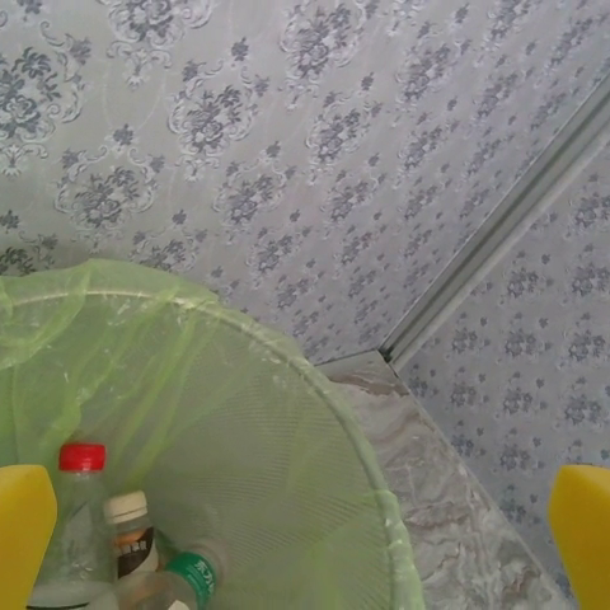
Quick one: down or up in the image to get the gripper lined up with the green-labelled bottle at (x=183, y=578)? -> down
Based on the image, should the gripper go left or right to approach the green-labelled bottle at (x=183, y=578)? -> left
Tell me the name of whichever is farther from the gripper's fingertips, the brown-labelled bottle at (x=132, y=531) or the bin at (x=262, y=420). -> the brown-labelled bottle
